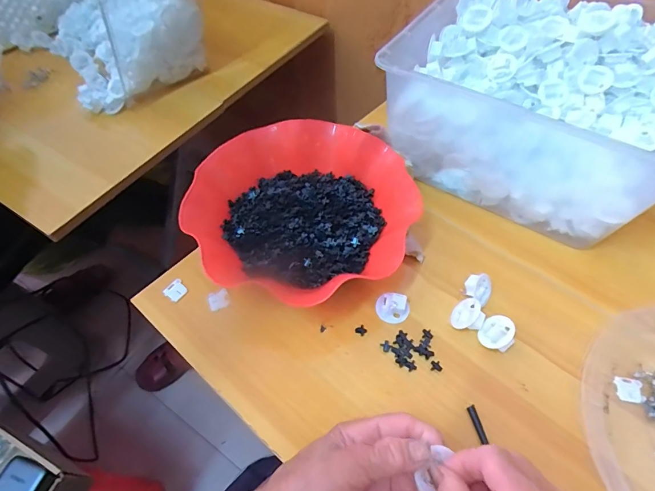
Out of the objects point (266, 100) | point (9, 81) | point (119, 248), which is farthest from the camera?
point (119, 248)

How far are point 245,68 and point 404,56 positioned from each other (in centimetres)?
25.4

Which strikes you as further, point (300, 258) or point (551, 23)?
point (551, 23)

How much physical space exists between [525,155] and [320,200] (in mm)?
231

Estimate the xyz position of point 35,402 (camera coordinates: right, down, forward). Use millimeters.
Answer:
(-498, 267, 659)

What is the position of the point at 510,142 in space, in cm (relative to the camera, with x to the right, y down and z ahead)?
(20.3, -11.4, 42.8)

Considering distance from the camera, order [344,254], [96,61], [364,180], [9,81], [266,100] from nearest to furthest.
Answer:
[344,254] → [364,180] → [9,81] → [96,61] → [266,100]

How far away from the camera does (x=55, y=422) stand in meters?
0.70

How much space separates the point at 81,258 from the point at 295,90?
59.5 cm

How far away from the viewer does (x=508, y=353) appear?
0.35 meters

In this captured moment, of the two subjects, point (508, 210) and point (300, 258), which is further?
point (508, 210)

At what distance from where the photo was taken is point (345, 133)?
42.3cm

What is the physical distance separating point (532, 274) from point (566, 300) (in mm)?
41

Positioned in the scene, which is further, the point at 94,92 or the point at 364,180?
the point at 94,92

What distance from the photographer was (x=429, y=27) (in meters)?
0.43

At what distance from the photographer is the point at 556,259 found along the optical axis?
1.393 feet

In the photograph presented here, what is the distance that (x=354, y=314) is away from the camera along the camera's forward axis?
1.225 feet

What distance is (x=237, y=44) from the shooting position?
0.58 metres

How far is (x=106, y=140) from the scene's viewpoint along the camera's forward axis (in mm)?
581

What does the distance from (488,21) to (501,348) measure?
359 millimetres

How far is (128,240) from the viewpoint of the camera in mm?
866

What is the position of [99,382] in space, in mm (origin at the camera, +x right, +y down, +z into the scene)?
(-453, 272, 771)

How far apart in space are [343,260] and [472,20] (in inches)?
12.70
